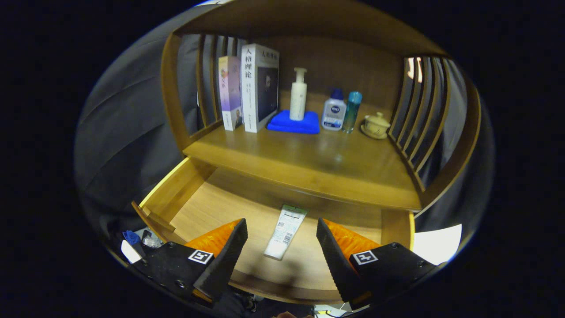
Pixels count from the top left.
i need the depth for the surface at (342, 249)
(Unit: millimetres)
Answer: 82 millimetres
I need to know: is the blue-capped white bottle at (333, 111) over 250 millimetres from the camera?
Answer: Yes
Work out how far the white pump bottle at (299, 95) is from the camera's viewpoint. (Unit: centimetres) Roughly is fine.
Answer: 35 centimetres
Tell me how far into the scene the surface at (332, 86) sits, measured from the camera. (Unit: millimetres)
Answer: 378 millimetres
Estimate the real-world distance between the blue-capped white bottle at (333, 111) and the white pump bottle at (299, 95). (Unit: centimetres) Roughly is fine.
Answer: 11 centimetres
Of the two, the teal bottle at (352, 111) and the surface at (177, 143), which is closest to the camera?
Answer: The surface at (177, 143)
